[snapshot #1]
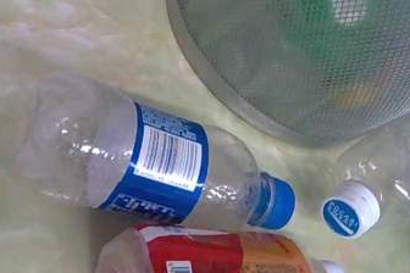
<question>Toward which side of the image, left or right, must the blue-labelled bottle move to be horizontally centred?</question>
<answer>right</answer>
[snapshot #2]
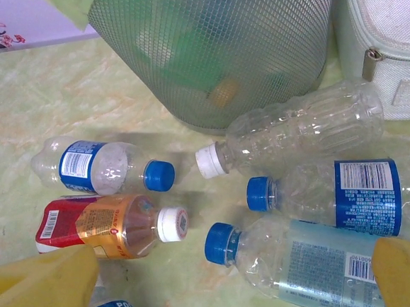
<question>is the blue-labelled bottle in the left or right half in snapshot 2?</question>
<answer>right</answer>
